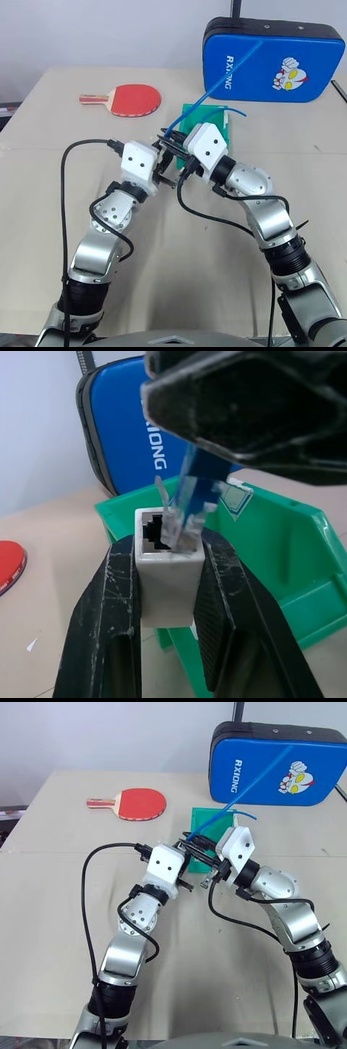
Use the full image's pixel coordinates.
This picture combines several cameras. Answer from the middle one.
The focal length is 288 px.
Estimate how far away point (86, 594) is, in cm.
6.4
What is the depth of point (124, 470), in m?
0.415
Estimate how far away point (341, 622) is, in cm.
15.5
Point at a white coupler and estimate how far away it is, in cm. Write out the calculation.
Location: (170, 582)
Opposite edges: (136, 567), (202, 567)
Size in pixels = 202 - 136 = 66 px
Physical size ≈ 1.6 cm
Depth = focal length × physical size / size in pixels = 288 × 1.6 / 66 = 7.0 cm
